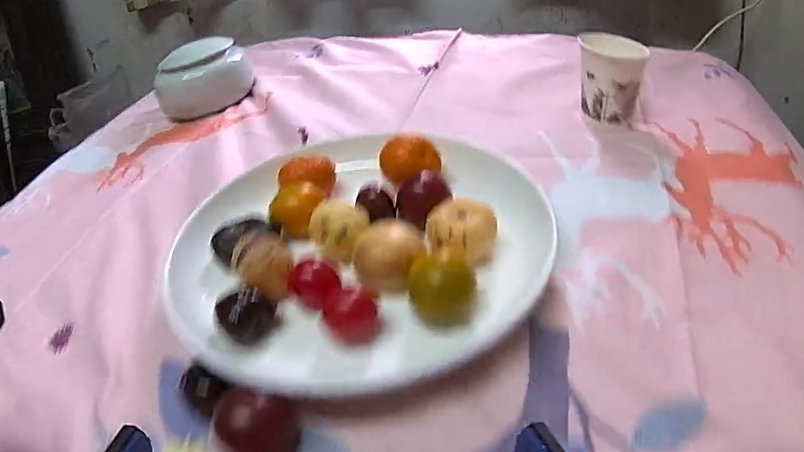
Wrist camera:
Which side of the photo, top or bottom, should a crop start from so that the dark round fruit at pixel (260, 426) disappears before the small red tomato at pixel (349, 313)? Return JSON.

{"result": "bottom"}

Looking from the bottom of the picture upward, is the dark round fruit at pixel (260, 426) seen later than the small red tomato at pixel (349, 313)? Return JSON.

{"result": "no"}

